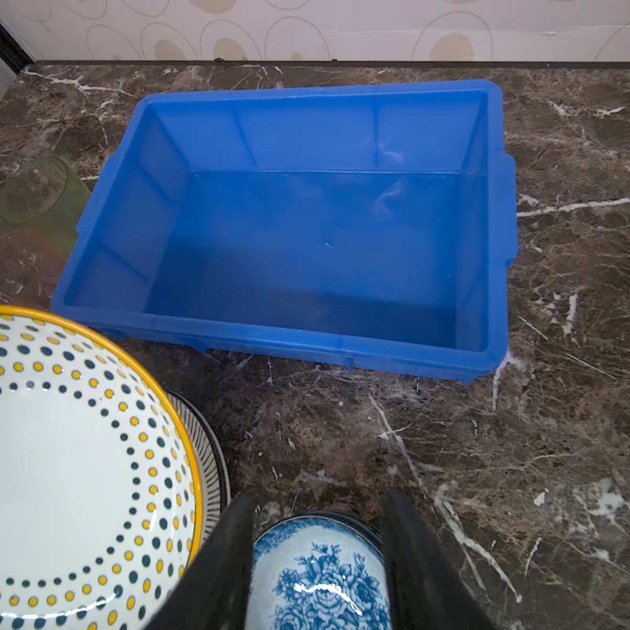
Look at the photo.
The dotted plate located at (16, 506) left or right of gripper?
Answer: left
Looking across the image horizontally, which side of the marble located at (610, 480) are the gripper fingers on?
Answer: left
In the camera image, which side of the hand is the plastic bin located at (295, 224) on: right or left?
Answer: left
